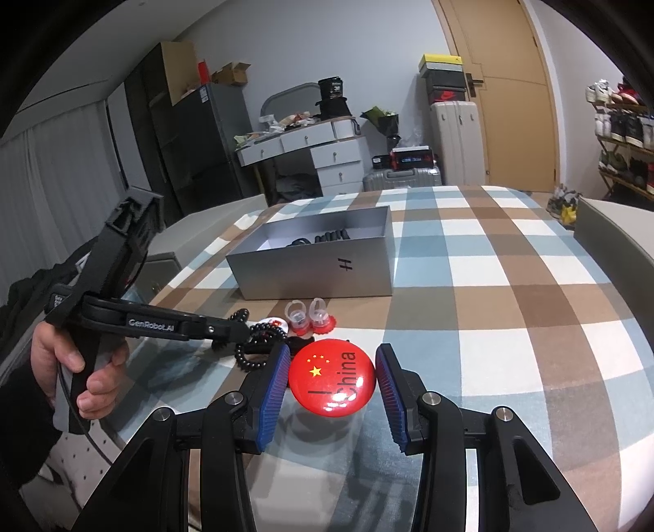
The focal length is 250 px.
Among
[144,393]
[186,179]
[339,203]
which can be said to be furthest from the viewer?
[186,179]

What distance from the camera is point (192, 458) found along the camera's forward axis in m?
0.131

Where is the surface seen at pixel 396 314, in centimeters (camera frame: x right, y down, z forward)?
(5.7, 2.8, 22.2)

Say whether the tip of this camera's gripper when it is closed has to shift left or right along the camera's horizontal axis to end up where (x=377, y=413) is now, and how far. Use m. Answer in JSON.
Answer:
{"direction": "right", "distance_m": 0.028}

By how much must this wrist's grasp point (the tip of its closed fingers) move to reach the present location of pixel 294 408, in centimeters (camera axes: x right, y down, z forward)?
(-2.9, 5.2, 3.4)

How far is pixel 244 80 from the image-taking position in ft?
5.423

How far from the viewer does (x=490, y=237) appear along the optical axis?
0.978ft

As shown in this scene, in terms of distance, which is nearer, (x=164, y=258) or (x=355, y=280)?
(x=355, y=280)

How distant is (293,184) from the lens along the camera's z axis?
1.951m

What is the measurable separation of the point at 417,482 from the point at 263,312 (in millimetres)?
225

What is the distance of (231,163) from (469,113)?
177.7cm

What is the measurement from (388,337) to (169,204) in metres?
2.894

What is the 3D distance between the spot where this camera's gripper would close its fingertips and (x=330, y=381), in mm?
23

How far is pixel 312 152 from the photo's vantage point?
1.574 m

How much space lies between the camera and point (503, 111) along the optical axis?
51.75 inches

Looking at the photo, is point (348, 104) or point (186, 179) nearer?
point (348, 104)

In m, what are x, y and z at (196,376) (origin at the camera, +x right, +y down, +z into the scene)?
(-0.132, 0.089, 0.205)

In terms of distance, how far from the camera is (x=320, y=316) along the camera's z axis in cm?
22.5

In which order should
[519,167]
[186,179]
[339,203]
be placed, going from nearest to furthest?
1. [339,203]
2. [519,167]
3. [186,179]

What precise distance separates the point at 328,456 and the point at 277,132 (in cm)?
191.7

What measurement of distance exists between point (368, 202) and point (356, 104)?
170.7 centimetres

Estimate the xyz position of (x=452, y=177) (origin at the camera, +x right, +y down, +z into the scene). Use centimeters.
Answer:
(75.6, -67.7, 137.2)

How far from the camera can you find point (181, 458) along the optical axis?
54 millimetres

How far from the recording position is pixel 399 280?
0.265 metres

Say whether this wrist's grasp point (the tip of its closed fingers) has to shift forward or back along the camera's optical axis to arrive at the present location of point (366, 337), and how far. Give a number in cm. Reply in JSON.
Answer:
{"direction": "forward", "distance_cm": 7.9}

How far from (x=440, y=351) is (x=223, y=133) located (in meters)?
2.152

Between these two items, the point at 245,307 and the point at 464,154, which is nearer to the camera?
the point at 245,307
